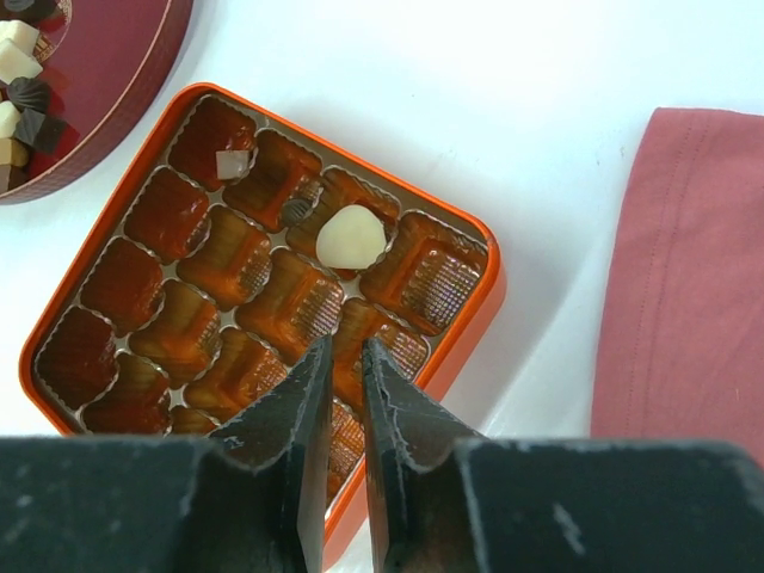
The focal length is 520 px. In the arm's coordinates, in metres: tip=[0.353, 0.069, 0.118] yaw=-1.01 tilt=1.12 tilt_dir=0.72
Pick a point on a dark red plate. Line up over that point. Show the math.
Dark red plate: at (109, 44)
Spot straight below the gripper: (419, 368)
Gap right in the image: about -0.214 m
Gap up in the image: about 0.230 m
Image right, in the arm's axes = (cos(yaw), sin(yaw)) = (cos(-1.01), sin(-1.01)) = (0.532, -0.847)
Image up, in the arm's axes = (-sin(yaw), cos(yaw)) = (0.847, 0.532)
Move = gap right * image right + gap up * image up = -0.214 * (0.532, -0.847) + 0.230 * (0.847, 0.532) = (0.081, 0.304) m
New position = tip + move = (0.353, 0.069) + (0.081, 0.304) = (0.434, 0.373) m
Distance to move = sqrt(0.081^2 + 0.304^2) = 0.315 m
Already lined up (within 0.02 m)? 0.315 >= 0.02, so no
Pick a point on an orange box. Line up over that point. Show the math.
Orange box: at (196, 299)
Spot straight below the gripper: (419, 368)
Gap right in the image: about -0.110 m
Gap up in the image: about 0.036 m
Image right, in the arm's axes = (cos(yaw), sin(yaw)) = (cos(-1.01), sin(-1.01)) = (0.532, -0.847)
Image up, in the arm's axes = (-sin(yaw), cos(yaw)) = (0.847, 0.532)
Move = gap right * image right + gap up * image up = -0.110 * (0.532, -0.847) + 0.036 * (0.847, 0.532) = (-0.028, 0.112) m
New position = tip + move = (0.353, 0.069) + (-0.028, 0.112) = (0.325, 0.181) m
Distance to move = sqrt((-0.028)^2 + 0.112^2) = 0.115 m
Already lined up (within 0.02 m)? 0.115 >= 0.02, so no
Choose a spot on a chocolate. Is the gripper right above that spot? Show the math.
Chocolate: at (28, 92)
Spot straight below the gripper: (419, 368)
Gap right in the image: about -0.267 m
Gap up in the image: about 0.195 m
Image right, in the arm's axes = (cos(yaw), sin(yaw)) = (cos(-1.01), sin(-1.01)) = (0.532, -0.847)
Image up, in the arm's axes = (-sin(yaw), cos(yaw)) = (0.847, 0.532)
Move = gap right * image right + gap up * image up = -0.267 * (0.532, -0.847) + 0.195 * (0.847, 0.532) = (0.023, 0.330) m
New position = tip + move = (0.353, 0.069) + (0.023, 0.330) = (0.376, 0.399) m
Distance to move = sqrt(0.023^2 + 0.330^2) = 0.331 m
Lined up (within 0.02 m)? 0.331 >= 0.02, so no
